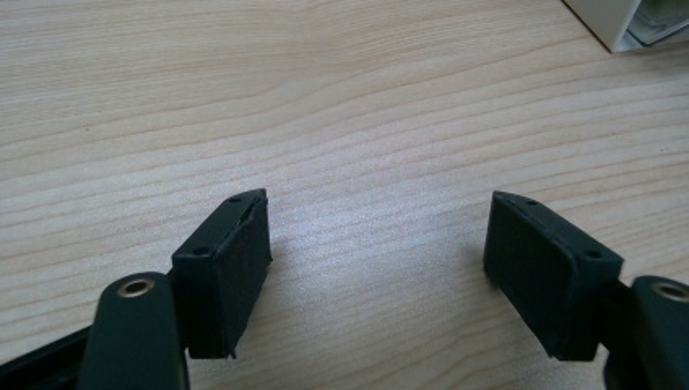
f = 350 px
The image puts point (x=320, y=197) at a depth of 11.9 cm.
The image puts point (x=481, y=155) at a depth of 12.8 cm.
The image puts point (x=207, y=148) at a depth of 12.8 cm.
The image puts point (x=364, y=371) at a depth of 9.3 cm.
The image puts point (x=155, y=103) at a depth of 13.9 cm.
The image puts point (x=83, y=181) at a depth of 12.1 cm.
